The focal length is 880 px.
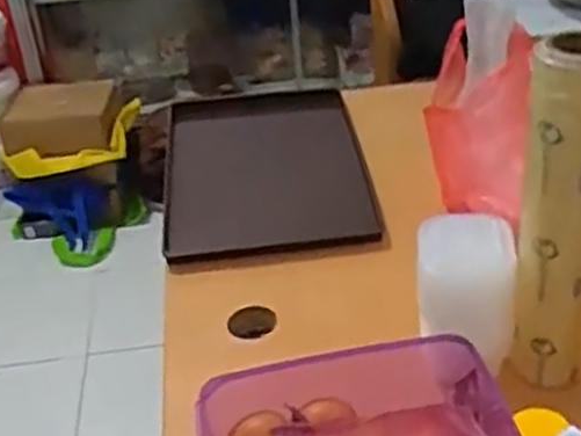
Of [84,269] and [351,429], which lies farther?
[84,269]

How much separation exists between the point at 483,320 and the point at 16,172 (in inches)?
70.82

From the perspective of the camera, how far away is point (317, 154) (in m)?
1.356

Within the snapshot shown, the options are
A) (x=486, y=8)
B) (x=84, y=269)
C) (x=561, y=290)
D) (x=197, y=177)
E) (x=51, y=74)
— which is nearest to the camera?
(x=561, y=290)

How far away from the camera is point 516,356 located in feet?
2.478

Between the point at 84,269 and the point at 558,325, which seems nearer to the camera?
the point at 558,325

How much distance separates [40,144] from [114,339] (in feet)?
1.739

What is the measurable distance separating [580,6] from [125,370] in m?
1.245

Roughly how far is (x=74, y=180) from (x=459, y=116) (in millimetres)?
1459

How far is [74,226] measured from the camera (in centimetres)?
227.7

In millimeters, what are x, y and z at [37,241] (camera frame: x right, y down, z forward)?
(-651, 61, 2301)

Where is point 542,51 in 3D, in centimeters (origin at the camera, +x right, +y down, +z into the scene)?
(17.9, -11.8, 61.3)

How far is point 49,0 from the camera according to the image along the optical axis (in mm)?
2427

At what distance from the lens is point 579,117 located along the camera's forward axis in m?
0.620

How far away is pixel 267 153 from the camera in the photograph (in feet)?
4.396

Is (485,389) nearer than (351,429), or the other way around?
(351,429)

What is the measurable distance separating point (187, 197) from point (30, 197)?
0.978 metres

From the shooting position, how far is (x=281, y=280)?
94.9 centimetres

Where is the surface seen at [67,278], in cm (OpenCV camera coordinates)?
(-56.3, 15.4, 225.9)

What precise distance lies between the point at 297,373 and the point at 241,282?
0.249 m

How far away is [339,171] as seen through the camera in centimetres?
139.1

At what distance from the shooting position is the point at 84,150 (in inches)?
86.83

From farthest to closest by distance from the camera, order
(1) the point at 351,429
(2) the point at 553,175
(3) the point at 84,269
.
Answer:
(3) the point at 84,269 → (2) the point at 553,175 → (1) the point at 351,429
